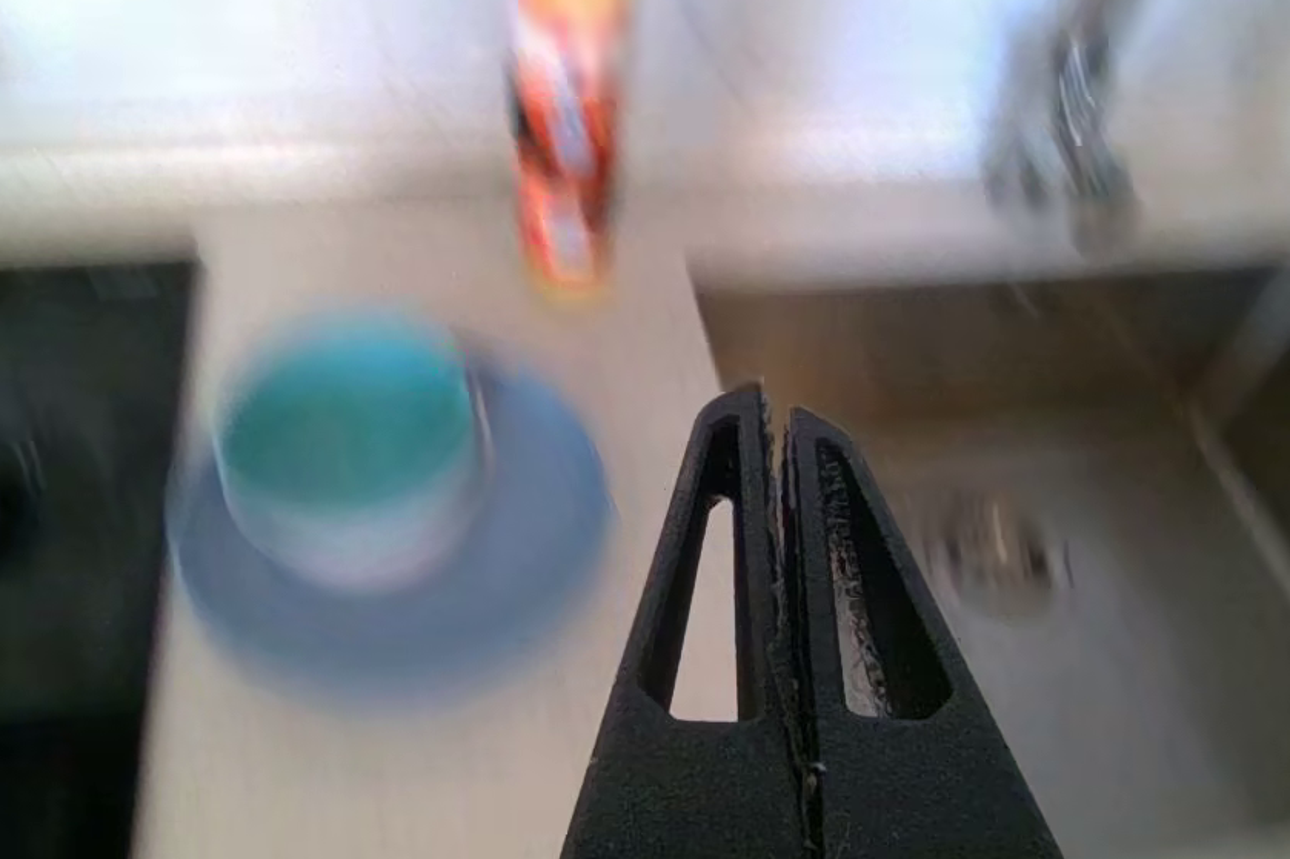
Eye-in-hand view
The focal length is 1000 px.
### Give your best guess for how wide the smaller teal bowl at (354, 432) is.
Somewhere near 11.9 centimetres.

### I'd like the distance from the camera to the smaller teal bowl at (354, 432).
Depth: 48.4 centimetres.

